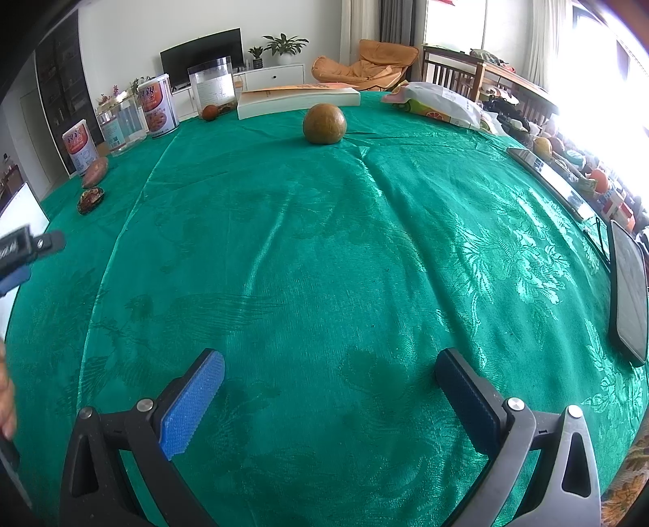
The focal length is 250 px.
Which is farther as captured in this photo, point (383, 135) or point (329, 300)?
point (383, 135)

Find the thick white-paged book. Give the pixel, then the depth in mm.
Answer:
(298,101), 331 mm

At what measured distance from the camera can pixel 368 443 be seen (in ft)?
0.294

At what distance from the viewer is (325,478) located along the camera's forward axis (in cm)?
8.0

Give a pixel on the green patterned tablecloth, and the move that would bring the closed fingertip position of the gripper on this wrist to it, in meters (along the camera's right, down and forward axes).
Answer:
(324, 251), offset (-0.003, -0.053, 0.023)

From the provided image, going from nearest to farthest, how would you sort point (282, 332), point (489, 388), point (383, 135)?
point (489, 388) → point (282, 332) → point (383, 135)

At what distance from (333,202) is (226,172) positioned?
0.395ft

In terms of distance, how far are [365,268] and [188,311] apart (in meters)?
0.108

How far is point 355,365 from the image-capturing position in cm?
11.1

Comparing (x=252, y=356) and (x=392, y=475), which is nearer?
(x=392, y=475)

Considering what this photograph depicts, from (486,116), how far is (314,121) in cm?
33.0

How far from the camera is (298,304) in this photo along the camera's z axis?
0.431ft

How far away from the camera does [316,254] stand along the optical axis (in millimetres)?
152

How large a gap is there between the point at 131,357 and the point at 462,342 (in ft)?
0.617

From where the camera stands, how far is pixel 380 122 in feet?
0.980

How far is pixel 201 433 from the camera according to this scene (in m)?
0.089

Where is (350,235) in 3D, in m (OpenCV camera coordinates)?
(0.015, -0.028, 0.161)

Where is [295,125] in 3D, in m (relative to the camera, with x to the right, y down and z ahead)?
(-0.045, -0.207, 0.291)

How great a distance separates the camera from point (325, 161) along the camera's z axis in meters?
0.222
